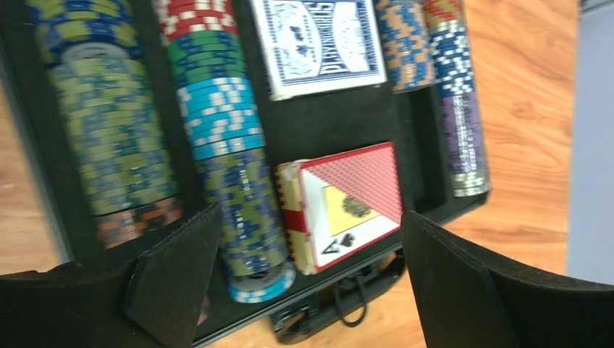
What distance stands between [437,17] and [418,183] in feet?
0.460

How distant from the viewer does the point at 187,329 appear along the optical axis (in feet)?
0.364

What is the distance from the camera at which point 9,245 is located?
0.170 m

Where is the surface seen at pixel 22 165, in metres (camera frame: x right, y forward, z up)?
(-0.162, 0.173, 0.006)

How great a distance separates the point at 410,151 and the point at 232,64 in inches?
7.11

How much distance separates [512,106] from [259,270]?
0.422 m

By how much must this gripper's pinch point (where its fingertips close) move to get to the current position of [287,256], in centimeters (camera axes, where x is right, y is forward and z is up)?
(-1.4, 3.7, -2.9)

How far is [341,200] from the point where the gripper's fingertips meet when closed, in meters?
0.058

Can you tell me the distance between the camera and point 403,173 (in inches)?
9.72

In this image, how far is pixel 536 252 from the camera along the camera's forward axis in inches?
17.89

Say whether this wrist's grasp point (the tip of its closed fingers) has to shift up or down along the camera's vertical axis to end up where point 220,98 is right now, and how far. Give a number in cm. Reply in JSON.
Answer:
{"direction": "up", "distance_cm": 5.9}

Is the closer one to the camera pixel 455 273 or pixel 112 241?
pixel 455 273

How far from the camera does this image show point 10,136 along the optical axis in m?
0.170

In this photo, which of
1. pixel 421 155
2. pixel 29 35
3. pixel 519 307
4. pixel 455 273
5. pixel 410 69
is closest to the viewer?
pixel 519 307

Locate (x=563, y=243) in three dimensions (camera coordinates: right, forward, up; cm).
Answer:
(40.6, 49.9, -10.8)

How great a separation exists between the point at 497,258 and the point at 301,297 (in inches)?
5.39

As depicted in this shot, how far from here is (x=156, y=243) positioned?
95 mm

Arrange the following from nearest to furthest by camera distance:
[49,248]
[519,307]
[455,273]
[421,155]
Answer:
[519,307] < [455,273] < [49,248] < [421,155]

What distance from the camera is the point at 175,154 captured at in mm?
163

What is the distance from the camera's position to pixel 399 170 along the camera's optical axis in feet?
0.802

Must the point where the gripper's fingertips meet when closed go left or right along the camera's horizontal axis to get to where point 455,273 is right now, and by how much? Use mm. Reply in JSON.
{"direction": "right", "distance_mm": 42}

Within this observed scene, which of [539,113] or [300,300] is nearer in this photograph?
[300,300]

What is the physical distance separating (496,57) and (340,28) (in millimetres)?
301

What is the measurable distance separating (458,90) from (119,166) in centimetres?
25.2

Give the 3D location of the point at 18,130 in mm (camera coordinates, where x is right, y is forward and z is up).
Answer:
(-127, 134, 20)

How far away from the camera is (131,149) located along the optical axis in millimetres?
141
